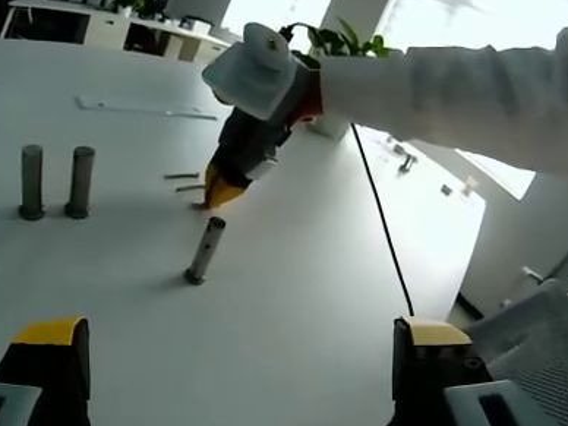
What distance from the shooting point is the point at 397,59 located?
0.255 meters

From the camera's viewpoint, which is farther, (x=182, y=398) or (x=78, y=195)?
(x=78, y=195)

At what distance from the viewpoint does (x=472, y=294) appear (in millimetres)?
2141

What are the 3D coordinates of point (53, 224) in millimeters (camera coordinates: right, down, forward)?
(-198, 14, 216)

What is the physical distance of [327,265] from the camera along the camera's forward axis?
1.198ft

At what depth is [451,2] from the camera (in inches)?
75.86

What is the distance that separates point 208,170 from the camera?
34.4cm

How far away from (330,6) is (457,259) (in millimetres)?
2947

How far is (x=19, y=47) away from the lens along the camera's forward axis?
1.729 feet

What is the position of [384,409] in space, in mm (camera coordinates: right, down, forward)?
(94, 170, 222)

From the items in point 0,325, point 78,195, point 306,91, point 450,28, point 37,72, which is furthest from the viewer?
point 450,28

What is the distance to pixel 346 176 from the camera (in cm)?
68.6

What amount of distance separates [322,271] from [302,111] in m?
0.177

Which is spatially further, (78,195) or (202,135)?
(202,135)

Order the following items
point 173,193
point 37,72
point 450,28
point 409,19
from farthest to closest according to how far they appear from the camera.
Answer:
point 409,19 → point 450,28 → point 37,72 → point 173,193

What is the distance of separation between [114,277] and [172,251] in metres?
0.064

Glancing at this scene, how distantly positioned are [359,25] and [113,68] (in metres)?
2.536

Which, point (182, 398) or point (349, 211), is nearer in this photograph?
point (182, 398)

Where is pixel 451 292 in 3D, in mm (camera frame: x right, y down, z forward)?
(285, 135, 457)

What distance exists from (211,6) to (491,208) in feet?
14.712

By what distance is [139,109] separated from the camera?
0.498 meters

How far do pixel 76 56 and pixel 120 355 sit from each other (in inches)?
32.86

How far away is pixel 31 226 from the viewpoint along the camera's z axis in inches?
7.85
